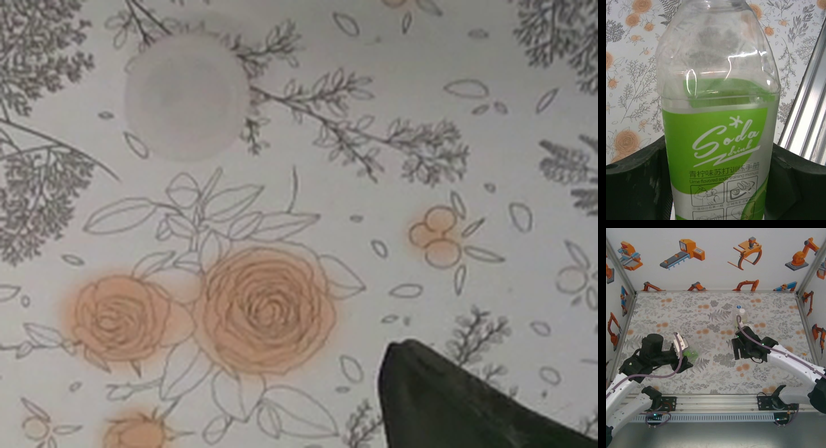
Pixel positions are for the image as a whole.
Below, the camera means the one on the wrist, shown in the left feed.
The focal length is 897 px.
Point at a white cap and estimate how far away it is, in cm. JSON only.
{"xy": [187, 92], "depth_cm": 23.6}
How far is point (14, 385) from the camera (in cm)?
26.4
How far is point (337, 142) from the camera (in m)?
0.239
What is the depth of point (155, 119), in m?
0.239
